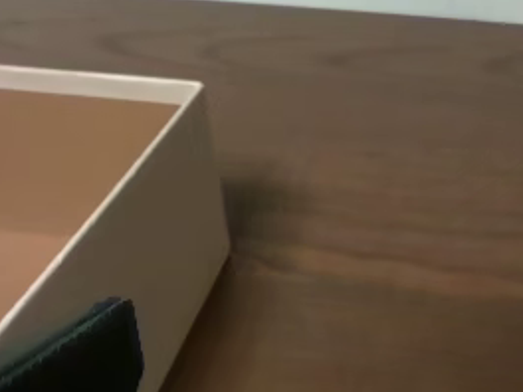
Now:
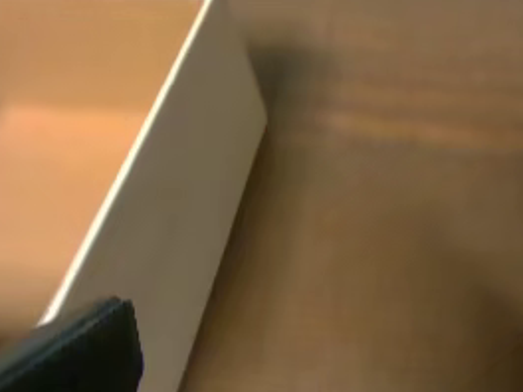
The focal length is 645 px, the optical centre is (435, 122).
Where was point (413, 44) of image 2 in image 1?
[393, 186]
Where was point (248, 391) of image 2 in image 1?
out of view
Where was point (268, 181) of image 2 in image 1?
[221, 316]
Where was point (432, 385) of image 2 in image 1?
out of view
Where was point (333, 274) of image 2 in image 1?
out of view
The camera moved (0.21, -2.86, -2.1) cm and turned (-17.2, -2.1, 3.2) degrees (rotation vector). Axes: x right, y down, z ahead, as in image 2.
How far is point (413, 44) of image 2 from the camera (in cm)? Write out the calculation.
In image 1: (393, 186)
Lens distortion: small
Corrected for the turn = (393, 186) rotated by (17.2, 2.1, -3.2) degrees = (415, -8)
Parallax in y = -8 − 44 = -52 px
Pixels from centre = -8 − 122 = -130 px
Depth = (focal length × move down − pixels from centre × move ahead) / parallax = (645 × (-2.86) − (-130) × (-2.1)) / (-52) = (-1844.7 − 273) / (-52) = -2117.7 / (-52) = 40.7 cm
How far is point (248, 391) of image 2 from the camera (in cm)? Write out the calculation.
In image 1: out of view, so can't triangulate
Depth ≈ 26.8 cm
